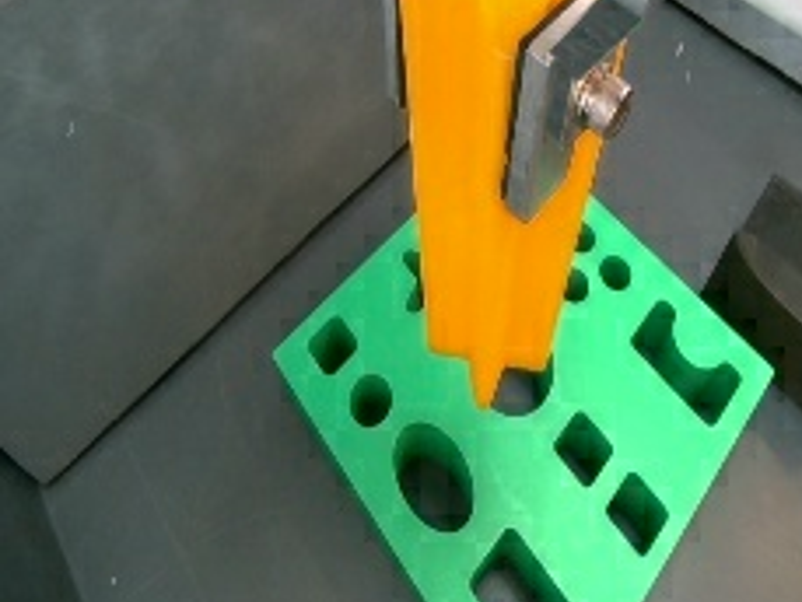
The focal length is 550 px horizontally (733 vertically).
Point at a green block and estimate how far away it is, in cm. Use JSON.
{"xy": [576, 502], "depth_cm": 31.2}
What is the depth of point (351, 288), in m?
0.38
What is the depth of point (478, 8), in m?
0.12
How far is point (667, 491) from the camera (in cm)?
31.2
